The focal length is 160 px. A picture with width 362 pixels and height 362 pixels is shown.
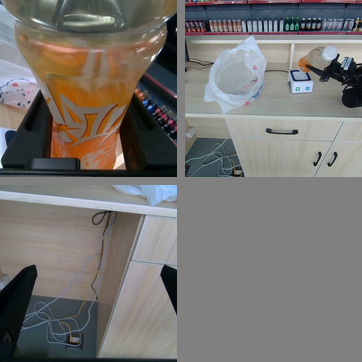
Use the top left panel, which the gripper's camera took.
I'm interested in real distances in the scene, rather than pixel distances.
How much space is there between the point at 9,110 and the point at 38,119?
12.04 inches

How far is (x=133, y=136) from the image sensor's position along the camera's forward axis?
8.3cm

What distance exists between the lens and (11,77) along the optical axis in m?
0.30

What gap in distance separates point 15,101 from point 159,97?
2.51m

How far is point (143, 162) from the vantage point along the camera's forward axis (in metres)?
0.07

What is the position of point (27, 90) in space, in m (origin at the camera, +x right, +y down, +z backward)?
(-0.129, 0.004, -0.327)

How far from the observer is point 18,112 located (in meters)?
0.37

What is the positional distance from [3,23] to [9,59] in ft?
0.31

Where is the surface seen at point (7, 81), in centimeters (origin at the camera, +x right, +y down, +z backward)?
(-15.8, -1.3, -30.0)

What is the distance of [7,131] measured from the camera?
0.17 m

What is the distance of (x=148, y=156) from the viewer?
70 mm

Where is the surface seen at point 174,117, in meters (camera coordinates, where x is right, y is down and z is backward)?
(1.155, 0.388, -2.279)

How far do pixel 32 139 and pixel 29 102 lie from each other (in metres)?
0.31

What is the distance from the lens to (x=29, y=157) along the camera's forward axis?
0.212 ft

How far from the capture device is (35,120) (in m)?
0.08

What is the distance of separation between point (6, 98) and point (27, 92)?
4.7cm

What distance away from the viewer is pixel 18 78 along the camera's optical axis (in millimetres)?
305
